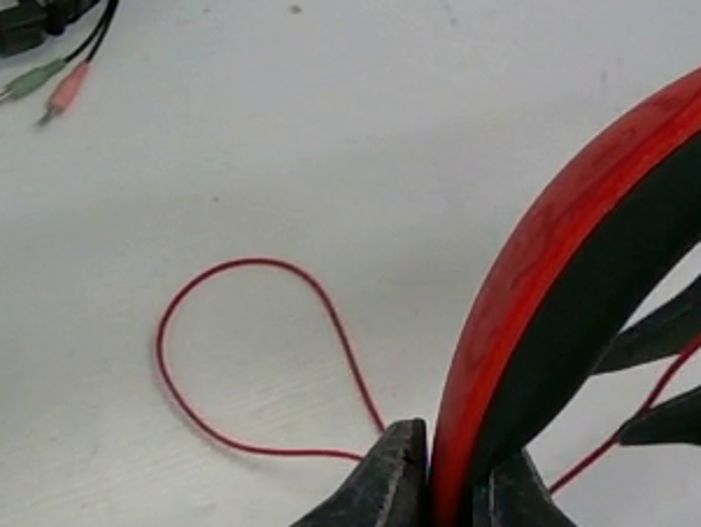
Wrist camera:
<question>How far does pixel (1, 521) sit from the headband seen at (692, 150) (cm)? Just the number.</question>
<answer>40.4</answer>
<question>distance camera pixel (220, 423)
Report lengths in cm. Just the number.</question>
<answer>48.3</answer>
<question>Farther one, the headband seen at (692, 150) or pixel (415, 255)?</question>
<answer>pixel (415, 255)</answer>
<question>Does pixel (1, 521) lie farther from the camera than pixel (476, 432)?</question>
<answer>Yes</answer>
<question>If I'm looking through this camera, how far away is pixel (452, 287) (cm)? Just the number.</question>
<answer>56.1</answer>
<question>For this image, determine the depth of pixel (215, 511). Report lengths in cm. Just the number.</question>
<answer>46.5</answer>
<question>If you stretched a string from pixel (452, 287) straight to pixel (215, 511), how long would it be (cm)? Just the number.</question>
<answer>19.6</answer>
